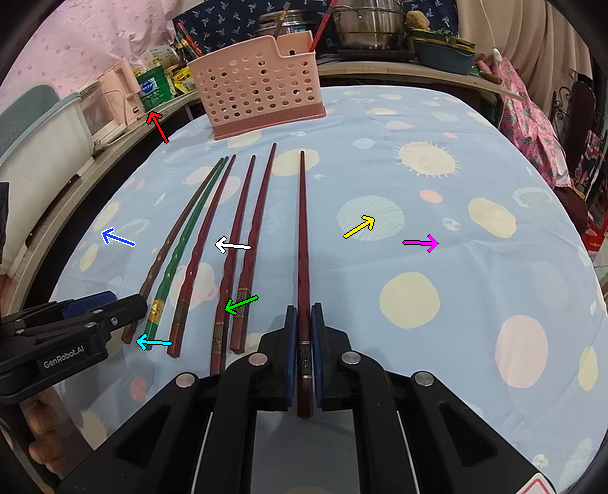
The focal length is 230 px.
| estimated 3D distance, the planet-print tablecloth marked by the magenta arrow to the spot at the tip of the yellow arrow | 1.9 in |
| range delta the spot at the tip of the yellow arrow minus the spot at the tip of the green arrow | 1.0 in |
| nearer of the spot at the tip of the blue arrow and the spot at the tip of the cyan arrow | The spot at the tip of the cyan arrow |
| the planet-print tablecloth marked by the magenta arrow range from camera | 5.5 in |
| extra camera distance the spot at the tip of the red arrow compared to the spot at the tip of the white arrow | 12.6 in |
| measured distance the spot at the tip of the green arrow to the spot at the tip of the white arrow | 2.4 in |
